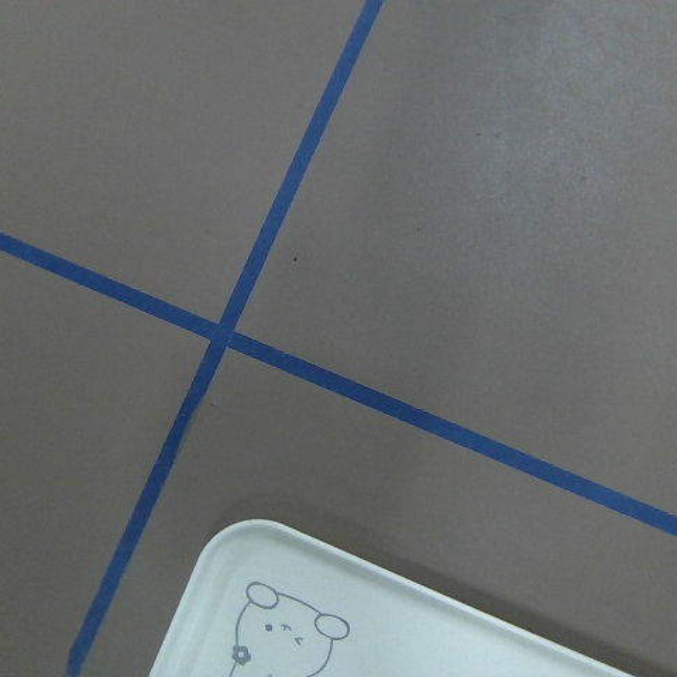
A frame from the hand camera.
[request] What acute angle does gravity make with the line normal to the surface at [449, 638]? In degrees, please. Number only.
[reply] 2
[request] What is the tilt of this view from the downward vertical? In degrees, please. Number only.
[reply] 7
